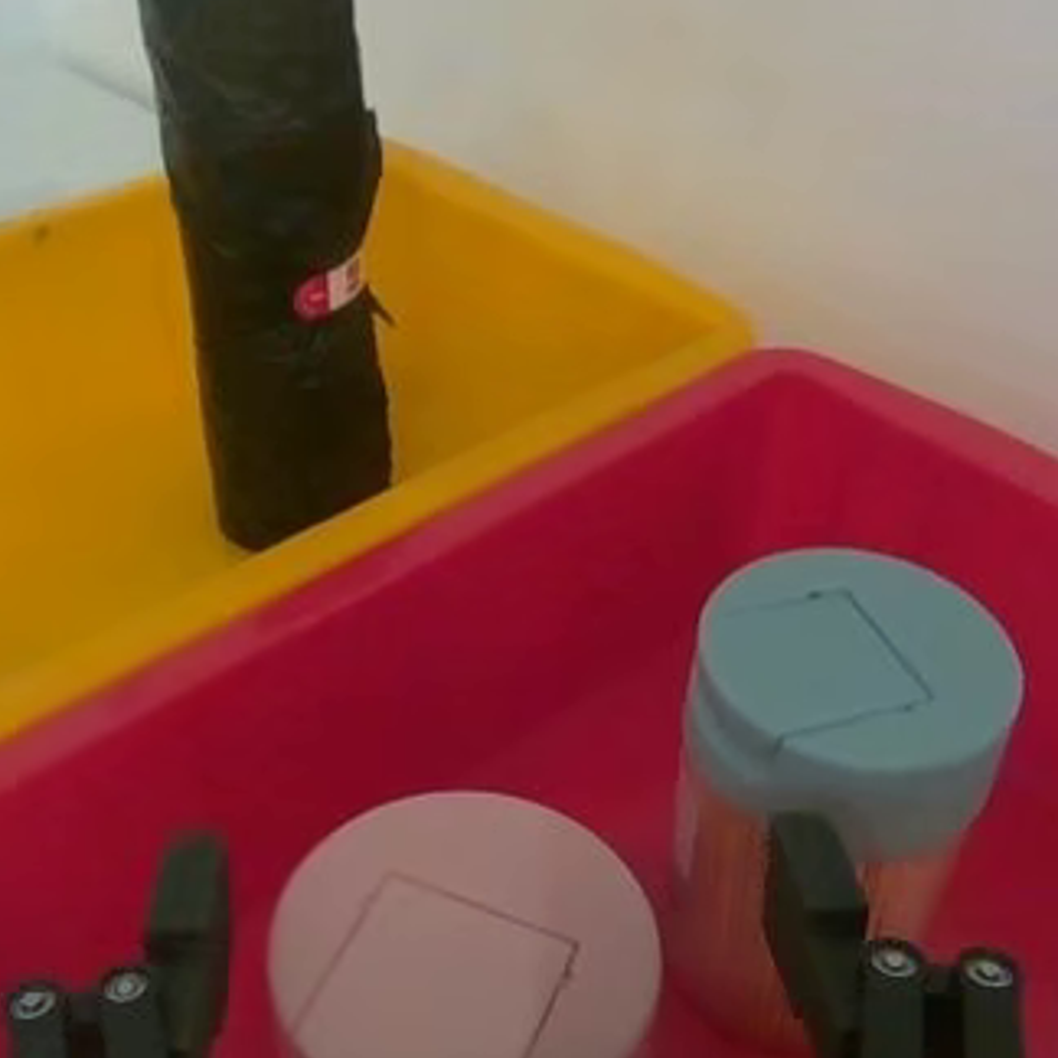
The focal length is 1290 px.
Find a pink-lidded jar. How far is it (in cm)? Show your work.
Location: (458, 984)
Edge pixels: (268, 972), (659, 947)
Span in the image = √((659 - 268)² + (972 - 947)²) = 392 px
Physical span ≈ 4.9 cm
Distance = focal length × physical span / span in the image = 1290 × 4.9 / 392 = 16.1 cm
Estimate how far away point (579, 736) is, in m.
0.295
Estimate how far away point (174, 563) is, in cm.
34.7
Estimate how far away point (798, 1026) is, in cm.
23.0
